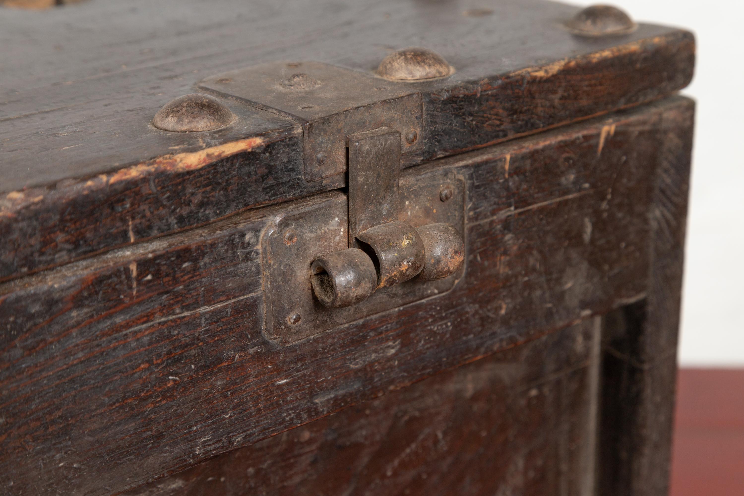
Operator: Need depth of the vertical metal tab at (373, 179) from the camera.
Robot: 473 millimetres
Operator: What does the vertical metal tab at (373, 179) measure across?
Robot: 17 millimetres
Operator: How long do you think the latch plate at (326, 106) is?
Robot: 79 millimetres
